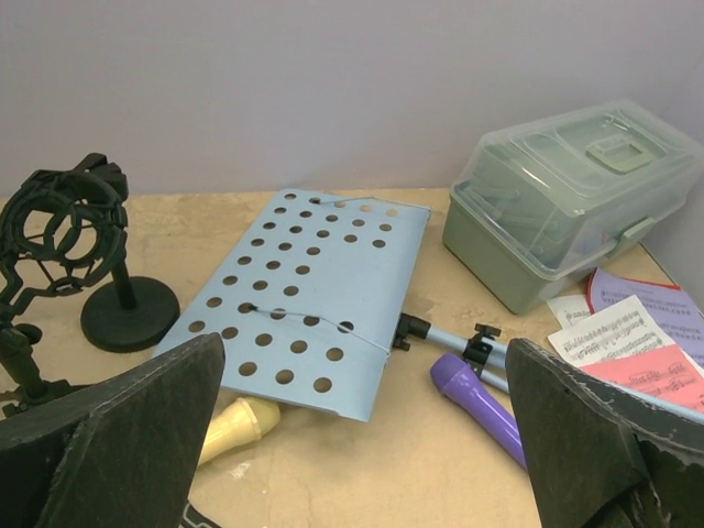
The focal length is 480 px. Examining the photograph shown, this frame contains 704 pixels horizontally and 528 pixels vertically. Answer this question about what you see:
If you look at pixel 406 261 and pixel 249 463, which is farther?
pixel 406 261

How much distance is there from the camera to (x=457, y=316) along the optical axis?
27.29 inches

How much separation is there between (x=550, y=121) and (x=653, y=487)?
735 mm

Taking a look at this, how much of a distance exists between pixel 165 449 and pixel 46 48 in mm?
653

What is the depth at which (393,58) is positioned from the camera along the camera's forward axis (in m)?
0.696

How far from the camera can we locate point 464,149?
0.849 metres

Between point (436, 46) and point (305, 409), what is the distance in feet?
1.778

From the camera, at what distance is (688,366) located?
0.688m

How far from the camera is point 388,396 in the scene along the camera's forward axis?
59.0 centimetres

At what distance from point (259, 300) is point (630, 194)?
1.705ft

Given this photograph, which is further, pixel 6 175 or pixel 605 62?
pixel 605 62

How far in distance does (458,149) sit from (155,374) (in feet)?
2.653

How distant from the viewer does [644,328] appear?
0.728m

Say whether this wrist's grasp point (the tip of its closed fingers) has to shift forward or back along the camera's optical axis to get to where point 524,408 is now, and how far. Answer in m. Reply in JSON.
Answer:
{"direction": "back", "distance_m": 0.023}

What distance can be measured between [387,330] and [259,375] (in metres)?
0.154

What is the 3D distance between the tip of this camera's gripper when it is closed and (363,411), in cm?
35.4

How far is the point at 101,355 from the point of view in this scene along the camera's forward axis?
1.872 ft

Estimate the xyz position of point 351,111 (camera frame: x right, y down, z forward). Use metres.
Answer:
(0.000, -0.238, 0.745)

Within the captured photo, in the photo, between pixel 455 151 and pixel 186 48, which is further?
pixel 455 151

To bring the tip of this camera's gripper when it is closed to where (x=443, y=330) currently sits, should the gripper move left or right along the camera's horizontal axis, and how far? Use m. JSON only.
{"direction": "right", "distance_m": 0.121}

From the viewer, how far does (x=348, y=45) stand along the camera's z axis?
669mm

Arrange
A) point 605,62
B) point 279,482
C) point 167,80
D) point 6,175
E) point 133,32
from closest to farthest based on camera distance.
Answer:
1. point 279,482
2. point 133,32
3. point 167,80
4. point 6,175
5. point 605,62

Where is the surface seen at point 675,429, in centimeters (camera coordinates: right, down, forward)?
(5.3, 2.7, 7.3)

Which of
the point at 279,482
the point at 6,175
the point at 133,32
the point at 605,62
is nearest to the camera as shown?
the point at 279,482

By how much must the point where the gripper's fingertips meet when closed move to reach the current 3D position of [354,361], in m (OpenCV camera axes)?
(0.000, 0.083, 0.380)

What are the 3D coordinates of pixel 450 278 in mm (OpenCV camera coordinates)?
(157, 23, 742)

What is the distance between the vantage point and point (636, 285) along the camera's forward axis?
794 millimetres
